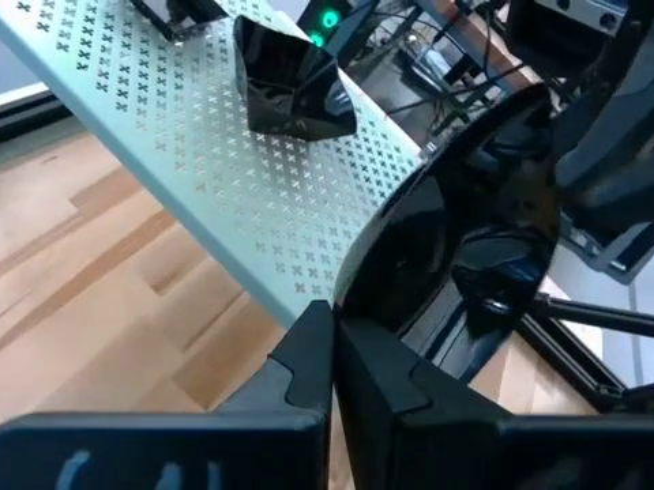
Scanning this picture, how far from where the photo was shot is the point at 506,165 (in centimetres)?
12.0

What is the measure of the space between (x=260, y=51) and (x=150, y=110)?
3.76 inches

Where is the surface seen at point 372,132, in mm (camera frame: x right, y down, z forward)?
(39, -98, 389)

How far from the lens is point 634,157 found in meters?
0.137

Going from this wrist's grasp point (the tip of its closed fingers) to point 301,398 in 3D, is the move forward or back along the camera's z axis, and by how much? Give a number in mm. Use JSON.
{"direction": "back", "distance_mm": 49}

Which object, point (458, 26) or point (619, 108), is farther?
point (458, 26)

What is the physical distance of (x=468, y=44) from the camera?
1458 mm

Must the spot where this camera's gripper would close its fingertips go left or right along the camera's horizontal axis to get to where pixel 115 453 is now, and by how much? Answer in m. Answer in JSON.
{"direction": "left", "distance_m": 0.019}

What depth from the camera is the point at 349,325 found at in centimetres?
9.0

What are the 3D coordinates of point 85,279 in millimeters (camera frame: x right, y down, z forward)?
(-191, 28, 335)

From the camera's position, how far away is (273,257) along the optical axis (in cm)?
25.4

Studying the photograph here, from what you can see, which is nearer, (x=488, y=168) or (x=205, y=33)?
(x=488, y=168)

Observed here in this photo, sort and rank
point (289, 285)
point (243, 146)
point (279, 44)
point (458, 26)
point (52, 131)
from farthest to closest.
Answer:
point (458, 26)
point (52, 131)
point (279, 44)
point (243, 146)
point (289, 285)

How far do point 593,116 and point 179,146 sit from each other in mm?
206

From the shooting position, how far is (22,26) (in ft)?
0.773

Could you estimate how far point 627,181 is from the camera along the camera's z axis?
5.33 inches

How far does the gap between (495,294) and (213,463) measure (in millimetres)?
117

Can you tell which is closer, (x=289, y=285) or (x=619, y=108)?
(x=619, y=108)

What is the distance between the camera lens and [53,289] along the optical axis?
0.318 metres

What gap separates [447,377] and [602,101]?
4.82 inches

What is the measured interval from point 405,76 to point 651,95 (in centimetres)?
280.2

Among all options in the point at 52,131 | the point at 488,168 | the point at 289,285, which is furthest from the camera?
the point at 52,131

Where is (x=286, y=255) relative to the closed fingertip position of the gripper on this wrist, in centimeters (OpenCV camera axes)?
(-2.7, -1.4, 15.1)

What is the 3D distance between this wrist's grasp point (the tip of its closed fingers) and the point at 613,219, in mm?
96

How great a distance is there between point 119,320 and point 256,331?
120 mm

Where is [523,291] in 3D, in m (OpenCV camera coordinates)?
(0.061, 0.015, 0.141)

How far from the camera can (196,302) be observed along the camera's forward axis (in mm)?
380
